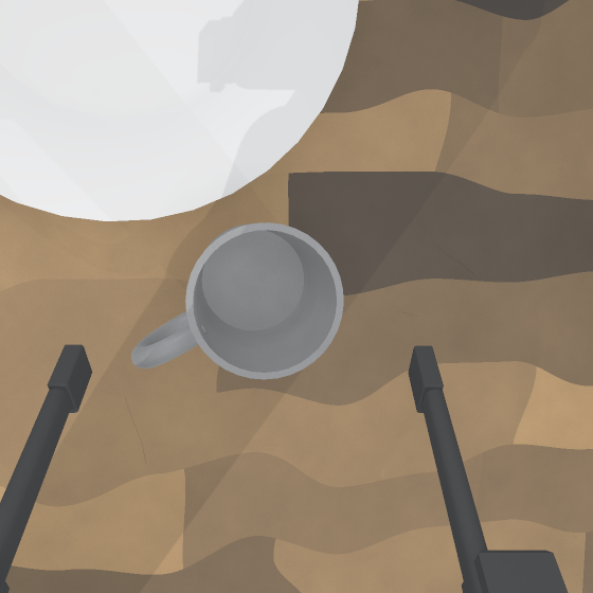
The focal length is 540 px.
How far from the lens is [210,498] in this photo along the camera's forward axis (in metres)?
0.332

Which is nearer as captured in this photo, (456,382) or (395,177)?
(395,177)

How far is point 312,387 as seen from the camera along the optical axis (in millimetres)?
331

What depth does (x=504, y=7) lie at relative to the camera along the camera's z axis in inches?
12.50

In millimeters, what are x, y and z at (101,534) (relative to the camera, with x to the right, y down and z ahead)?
(-118, 144, 325)

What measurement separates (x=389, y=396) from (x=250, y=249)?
127mm

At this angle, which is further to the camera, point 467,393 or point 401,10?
point 467,393

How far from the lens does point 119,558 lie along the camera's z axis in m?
0.329

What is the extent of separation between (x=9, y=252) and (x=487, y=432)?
0.311m

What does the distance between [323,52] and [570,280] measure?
209mm

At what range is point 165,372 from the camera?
1.043ft

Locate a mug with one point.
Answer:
(254, 304)

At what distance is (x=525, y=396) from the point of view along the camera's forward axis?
352mm

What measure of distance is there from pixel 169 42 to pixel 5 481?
0.266 metres

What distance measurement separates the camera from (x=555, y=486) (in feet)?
1.192

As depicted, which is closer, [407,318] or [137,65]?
[137,65]

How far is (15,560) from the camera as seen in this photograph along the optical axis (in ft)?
1.051

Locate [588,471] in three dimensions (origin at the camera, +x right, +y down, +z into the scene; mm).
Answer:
(199, 119, 365)
